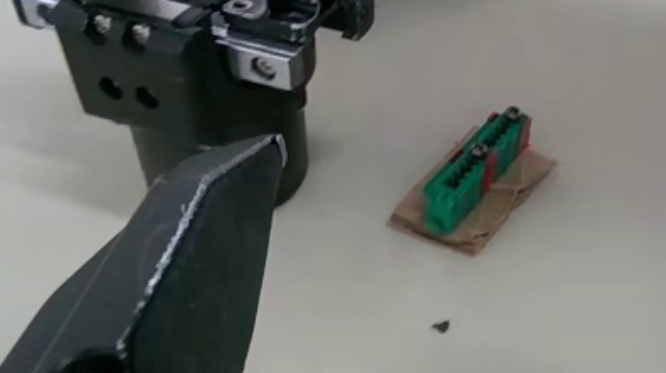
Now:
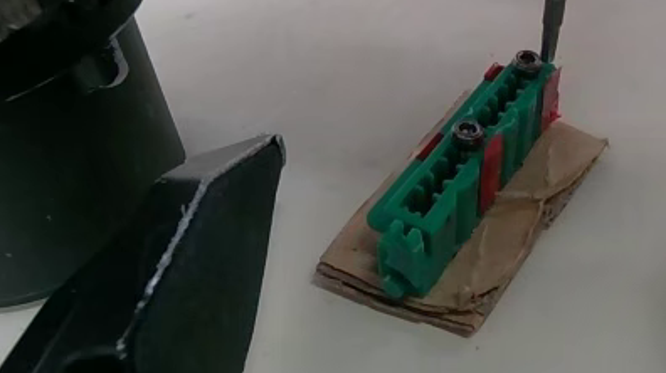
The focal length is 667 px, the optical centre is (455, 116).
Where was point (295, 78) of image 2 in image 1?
[368, 109]
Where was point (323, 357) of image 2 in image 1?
[395, 260]
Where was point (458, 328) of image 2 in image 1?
[466, 252]
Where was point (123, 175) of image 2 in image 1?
[290, 157]
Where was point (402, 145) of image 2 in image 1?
[435, 155]
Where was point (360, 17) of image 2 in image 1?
[407, 72]
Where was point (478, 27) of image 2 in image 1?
[483, 85]
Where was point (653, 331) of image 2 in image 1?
[569, 262]
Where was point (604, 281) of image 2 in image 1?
[546, 236]
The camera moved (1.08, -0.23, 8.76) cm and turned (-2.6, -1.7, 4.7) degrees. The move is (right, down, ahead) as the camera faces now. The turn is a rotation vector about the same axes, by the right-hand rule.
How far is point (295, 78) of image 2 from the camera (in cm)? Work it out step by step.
Same point in image 1: (368, 109)
Lens distortion: small
Without the rotation = (368, 109) rotated by (2.6, 1.7, -4.7) degrees = (386, 85)
Shift in x = 386 − 295 = 91 px
Pixels from centre = 386 − 455 = -69 px
Depth = (focal length × move right − pixels from centre × move ahead) ÷ shift = (667 × 1.08 − (-69) × 8.76) ÷ 91 = (720.36 − (-604.44)) ÷ 91 = 1324.8 ÷ 91 = 14.6 cm
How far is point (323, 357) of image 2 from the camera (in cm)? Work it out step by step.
Same point in image 1: (395, 260)
Lens distortion: small
Without the rotation = (395, 260) rotated by (2.6, 1.7, -4.7) degrees = (426, 232)
Shift in y = 232 − 357 = -125 px
Pixels from centre = 232 − 116 = 116 px
Depth = (focal length × move down − pixels from centre × move ahead) ÷ shift = (667 × (-0.23) − 116 × 8.76) ÷ (-125) = (-153.41 − 1016.16) ÷ (-125) = -1169.57 ÷ (-125) = 9.4 cm
